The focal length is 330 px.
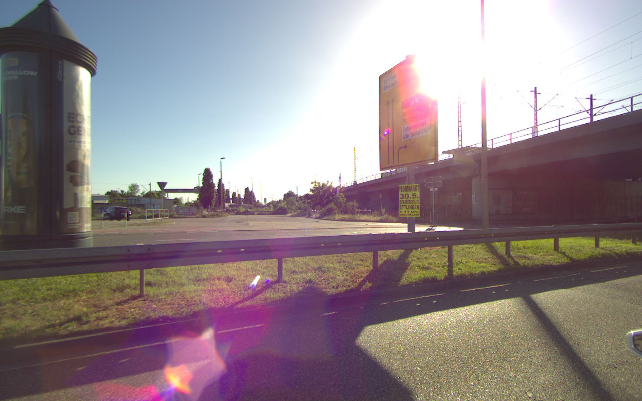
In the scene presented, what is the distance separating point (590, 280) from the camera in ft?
19.4

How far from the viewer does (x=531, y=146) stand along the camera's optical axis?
96.0 feet

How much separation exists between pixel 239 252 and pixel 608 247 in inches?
373

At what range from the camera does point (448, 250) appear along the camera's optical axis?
23.8 ft

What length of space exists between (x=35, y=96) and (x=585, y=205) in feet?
170

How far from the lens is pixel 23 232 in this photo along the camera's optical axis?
20.4 feet

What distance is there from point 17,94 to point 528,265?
418 inches

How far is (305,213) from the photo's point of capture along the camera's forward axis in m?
48.3

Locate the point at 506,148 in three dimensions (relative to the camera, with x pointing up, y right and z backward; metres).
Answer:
(4.70, 16.35, -29.34)

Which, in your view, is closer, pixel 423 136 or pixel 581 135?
pixel 423 136

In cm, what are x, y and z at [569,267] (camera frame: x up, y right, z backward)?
(-128, 509, -680)

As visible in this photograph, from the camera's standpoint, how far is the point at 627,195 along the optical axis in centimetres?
4375

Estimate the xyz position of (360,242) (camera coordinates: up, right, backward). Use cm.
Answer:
(-66, 64, -575)

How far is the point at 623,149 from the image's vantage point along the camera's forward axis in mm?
23551

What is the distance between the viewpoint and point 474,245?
9.35 m

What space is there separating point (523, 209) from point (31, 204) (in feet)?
139

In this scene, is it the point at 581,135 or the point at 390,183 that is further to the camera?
the point at 390,183

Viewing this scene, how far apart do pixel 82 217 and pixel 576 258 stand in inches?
437

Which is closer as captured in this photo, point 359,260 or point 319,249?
point 319,249

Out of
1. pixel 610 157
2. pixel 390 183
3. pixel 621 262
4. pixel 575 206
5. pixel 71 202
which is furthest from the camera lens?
pixel 390 183

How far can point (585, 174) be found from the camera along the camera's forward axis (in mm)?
41552

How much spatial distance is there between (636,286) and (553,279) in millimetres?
1212

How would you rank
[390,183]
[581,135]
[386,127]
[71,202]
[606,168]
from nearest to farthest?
[71,202] → [386,127] → [581,135] → [606,168] → [390,183]
